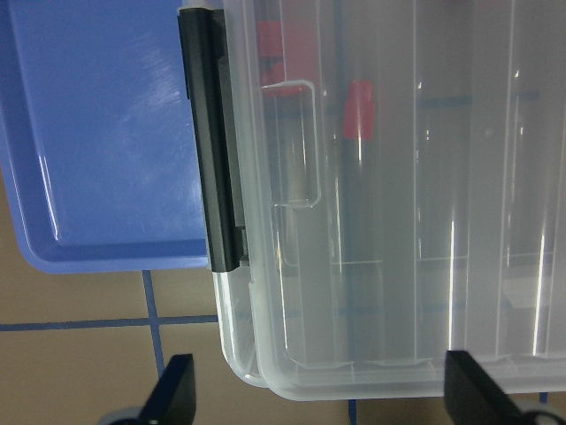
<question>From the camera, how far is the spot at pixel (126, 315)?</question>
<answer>49.9 cm.</answer>
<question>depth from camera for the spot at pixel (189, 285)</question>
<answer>48.6 cm.</answer>
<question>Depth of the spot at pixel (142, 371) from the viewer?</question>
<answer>51.7 cm.</answer>
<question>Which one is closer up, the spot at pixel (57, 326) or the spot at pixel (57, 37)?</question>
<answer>The spot at pixel (57, 37).</answer>
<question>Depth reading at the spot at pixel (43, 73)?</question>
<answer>43.1 cm.</answer>
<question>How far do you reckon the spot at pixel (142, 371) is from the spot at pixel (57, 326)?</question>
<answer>11.9 cm.</answer>
